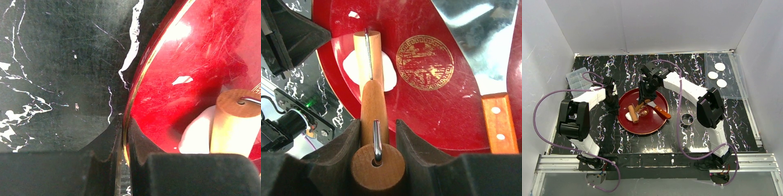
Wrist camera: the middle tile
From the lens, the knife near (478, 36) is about 168 mm away.
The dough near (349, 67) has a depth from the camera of 245 mm.
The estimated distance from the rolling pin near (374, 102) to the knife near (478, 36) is 114 mm.
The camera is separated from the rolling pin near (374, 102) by 154 mm.
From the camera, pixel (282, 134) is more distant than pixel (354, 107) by 90 mm.
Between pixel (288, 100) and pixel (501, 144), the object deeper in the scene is pixel (288, 100).
